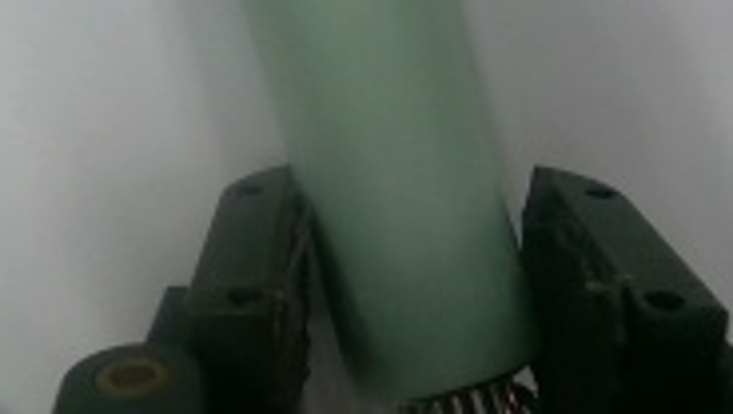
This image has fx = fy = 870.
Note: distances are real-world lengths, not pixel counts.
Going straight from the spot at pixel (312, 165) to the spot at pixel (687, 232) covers 0.064 metres.
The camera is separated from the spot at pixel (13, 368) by 0.107 metres.
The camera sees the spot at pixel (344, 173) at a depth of 0.087 metres.
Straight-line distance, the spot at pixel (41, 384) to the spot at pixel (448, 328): 0.054 metres.
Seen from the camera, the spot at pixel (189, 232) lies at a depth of 0.111 metres.
